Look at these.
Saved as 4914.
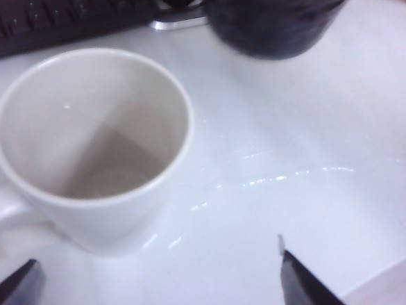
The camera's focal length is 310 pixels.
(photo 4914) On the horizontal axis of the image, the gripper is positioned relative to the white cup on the right.
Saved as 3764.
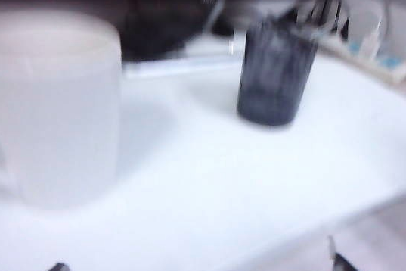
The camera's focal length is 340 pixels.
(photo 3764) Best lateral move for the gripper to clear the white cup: right.
